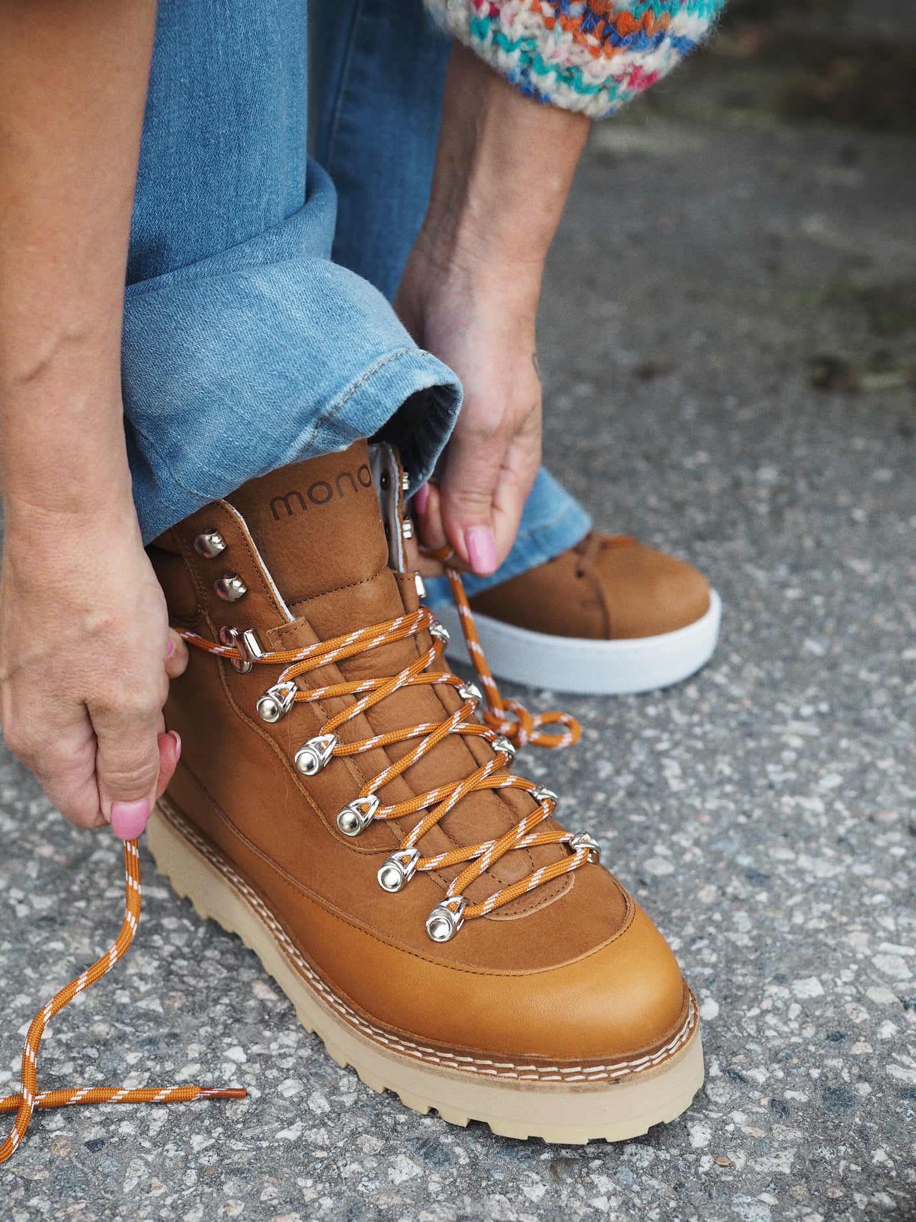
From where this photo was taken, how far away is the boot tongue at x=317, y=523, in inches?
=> About 25.5 inches from the camera.
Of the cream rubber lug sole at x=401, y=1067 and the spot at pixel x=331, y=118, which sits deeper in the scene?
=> The spot at pixel x=331, y=118 lies farther out.
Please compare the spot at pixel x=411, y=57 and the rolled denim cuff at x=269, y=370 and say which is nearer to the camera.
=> The rolled denim cuff at x=269, y=370, it seems.
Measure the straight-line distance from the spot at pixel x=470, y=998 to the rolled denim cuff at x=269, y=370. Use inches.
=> Estimated: 9.3 inches.
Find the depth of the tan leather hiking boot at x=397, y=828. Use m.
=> Roughly 0.651 meters from the viewpoint.
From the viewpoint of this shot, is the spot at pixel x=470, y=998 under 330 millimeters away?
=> no
